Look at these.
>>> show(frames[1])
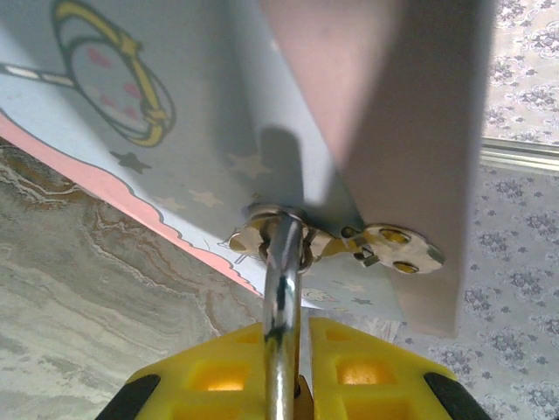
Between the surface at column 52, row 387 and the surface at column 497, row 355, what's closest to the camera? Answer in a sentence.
The surface at column 52, row 387 is closest.
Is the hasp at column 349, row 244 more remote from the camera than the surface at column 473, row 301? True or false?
false
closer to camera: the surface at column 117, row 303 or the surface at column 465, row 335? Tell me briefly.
Closer: the surface at column 117, row 303
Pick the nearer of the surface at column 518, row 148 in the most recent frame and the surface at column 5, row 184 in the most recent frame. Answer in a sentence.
Pretty sure it's the surface at column 5, row 184 in the most recent frame.
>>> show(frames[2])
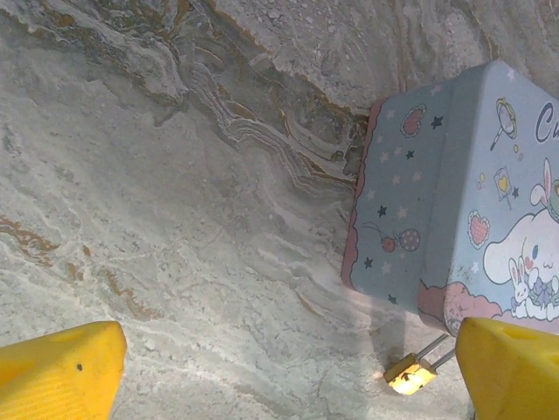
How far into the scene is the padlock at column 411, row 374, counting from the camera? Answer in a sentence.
It's 22.5 cm away.
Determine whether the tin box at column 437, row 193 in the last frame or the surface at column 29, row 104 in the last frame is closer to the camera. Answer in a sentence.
That's the surface at column 29, row 104 in the last frame.
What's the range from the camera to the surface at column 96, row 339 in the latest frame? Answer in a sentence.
The depth is 8.1 cm.
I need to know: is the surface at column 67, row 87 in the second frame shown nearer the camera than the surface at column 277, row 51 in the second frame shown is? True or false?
true
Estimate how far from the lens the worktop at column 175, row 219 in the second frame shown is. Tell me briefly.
16.2 cm from the camera.
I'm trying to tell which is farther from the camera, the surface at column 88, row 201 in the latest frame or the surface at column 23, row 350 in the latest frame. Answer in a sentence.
The surface at column 88, row 201 in the latest frame is deeper.
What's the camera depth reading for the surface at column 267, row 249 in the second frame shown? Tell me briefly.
Roughly 18.7 cm.
